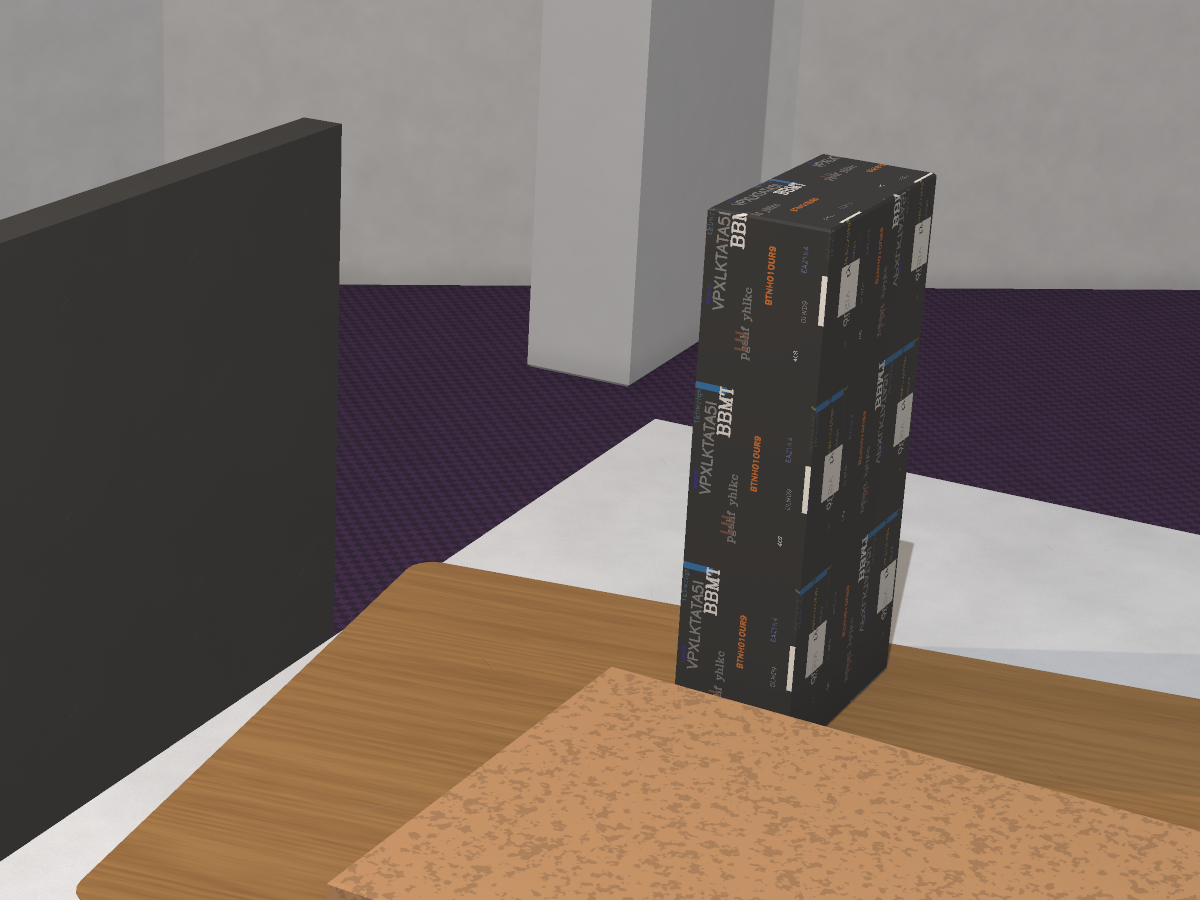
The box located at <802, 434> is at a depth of 75.1 centimetres.
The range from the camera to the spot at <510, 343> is 348.9 centimetres.
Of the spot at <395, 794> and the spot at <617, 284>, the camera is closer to the spot at <395, 794>.
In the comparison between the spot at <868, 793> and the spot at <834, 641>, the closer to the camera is the spot at <868, 793>.
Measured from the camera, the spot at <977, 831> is 65.0 centimetres away.
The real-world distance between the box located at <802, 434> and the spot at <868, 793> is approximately 12.8 centimetres.
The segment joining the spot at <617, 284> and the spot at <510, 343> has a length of 25.1 centimetres.
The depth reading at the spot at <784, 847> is 63.7 centimetres.
